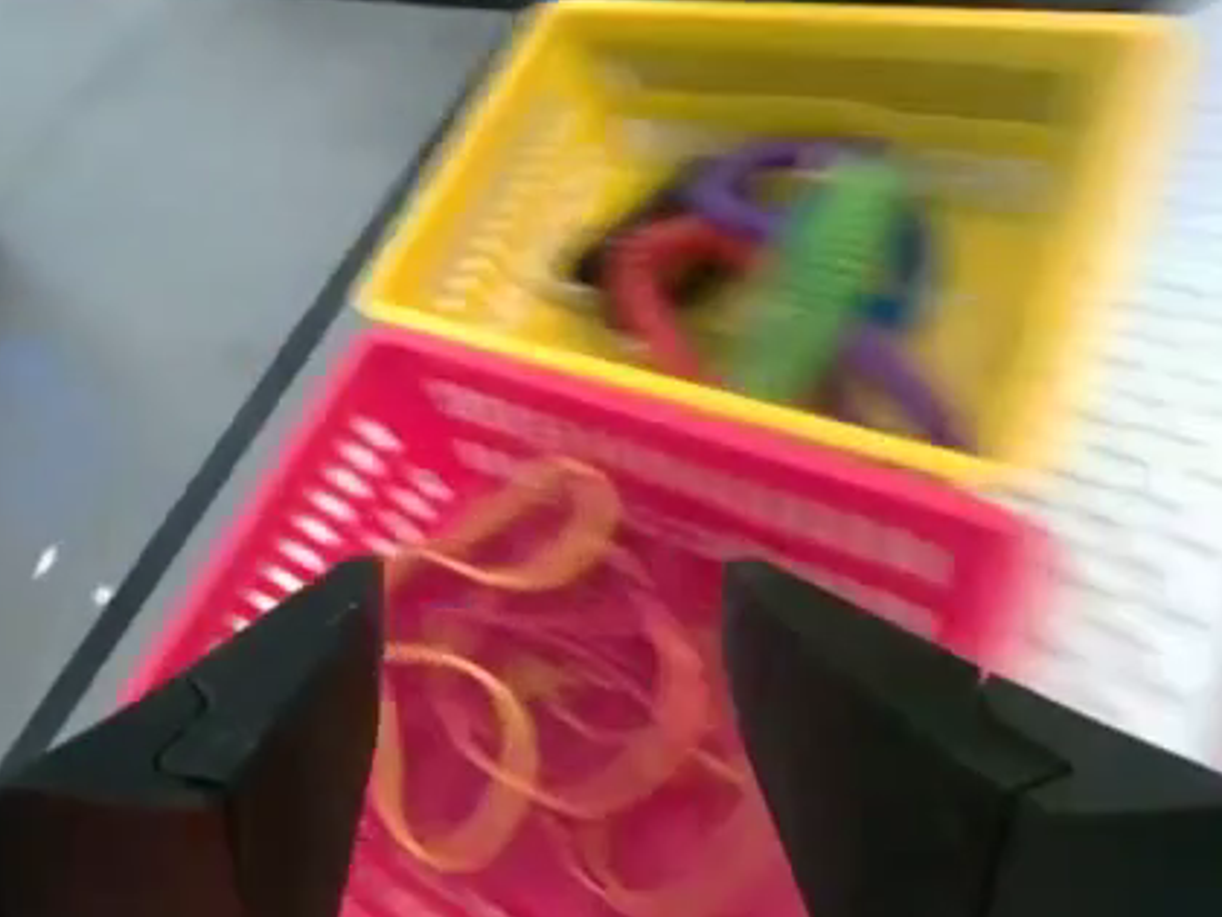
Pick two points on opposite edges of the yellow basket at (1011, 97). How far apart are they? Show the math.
Actual span ≈ 15.7 cm
Edges: (481, 94), (1116, 266)
Apparent span = √((1116 − 481)² + (266 − 94)²) = 658 px
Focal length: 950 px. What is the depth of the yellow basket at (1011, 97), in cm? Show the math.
Distance = focal length × actual span / apparent span = 950 × 15.7 / 658 = 22.7 cm
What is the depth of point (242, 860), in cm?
6.2
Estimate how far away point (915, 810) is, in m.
0.068
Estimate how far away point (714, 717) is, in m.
0.205
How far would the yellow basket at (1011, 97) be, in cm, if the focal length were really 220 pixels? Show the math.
Distance = focal length × actual span / apparent span = 220 × 15.7 / 658 = 5.2 cm
